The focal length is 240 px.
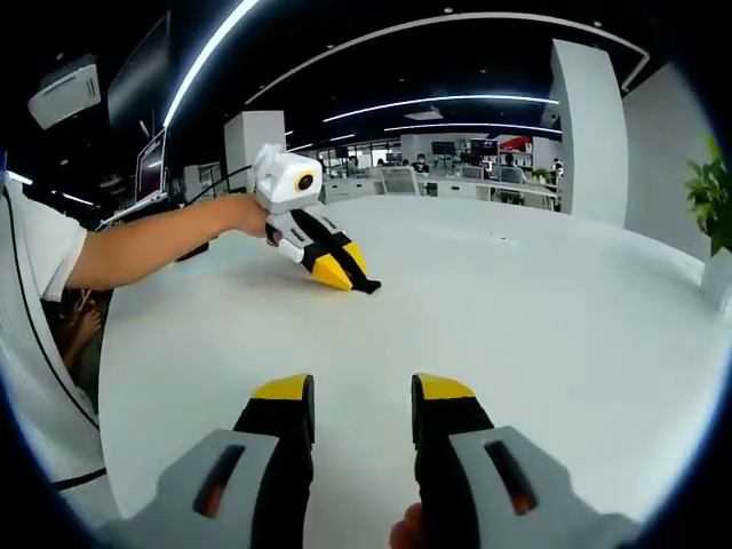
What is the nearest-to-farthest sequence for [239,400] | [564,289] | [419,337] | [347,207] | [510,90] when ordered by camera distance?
[239,400] → [419,337] → [564,289] → [347,207] → [510,90]

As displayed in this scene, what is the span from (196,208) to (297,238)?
17.1cm

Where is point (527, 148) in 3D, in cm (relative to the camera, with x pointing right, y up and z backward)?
(351.0, 272.6, -380.4)

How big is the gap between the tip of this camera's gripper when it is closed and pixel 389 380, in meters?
0.031

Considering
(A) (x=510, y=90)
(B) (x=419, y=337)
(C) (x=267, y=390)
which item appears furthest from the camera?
(A) (x=510, y=90)

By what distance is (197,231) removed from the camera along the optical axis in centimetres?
27.7

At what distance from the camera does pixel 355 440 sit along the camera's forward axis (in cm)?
11.2

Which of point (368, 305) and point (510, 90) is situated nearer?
point (368, 305)

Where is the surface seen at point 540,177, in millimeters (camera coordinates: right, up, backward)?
(3155, 1740, -3246)

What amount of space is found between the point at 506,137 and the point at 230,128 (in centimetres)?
595.4

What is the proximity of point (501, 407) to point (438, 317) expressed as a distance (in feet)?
0.360

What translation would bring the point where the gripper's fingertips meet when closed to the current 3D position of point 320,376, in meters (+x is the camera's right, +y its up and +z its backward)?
(-0.043, -0.017, -0.032)

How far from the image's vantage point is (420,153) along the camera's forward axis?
188.88 inches

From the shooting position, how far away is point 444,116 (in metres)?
4.286

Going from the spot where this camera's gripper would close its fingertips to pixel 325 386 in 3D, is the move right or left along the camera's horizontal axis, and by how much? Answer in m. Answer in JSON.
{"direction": "left", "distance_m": 0.038}

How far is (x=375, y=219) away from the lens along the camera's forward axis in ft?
2.108

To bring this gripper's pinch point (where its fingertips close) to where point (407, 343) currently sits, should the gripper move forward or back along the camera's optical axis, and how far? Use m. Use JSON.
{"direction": "forward", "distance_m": 0.060}

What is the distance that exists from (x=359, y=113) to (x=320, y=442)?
578.5 centimetres

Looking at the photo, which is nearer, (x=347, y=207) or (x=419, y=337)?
(x=419, y=337)

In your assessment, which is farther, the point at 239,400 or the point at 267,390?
the point at 239,400

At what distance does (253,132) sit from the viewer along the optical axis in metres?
3.824

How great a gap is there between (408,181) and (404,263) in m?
2.281

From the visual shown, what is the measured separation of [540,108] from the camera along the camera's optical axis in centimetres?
299.6

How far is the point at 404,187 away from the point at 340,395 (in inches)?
100.14

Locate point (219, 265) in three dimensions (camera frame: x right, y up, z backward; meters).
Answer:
(-0.273, 0.016, -0.397)

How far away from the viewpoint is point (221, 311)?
247 mm

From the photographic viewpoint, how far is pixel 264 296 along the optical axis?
0.277 meters
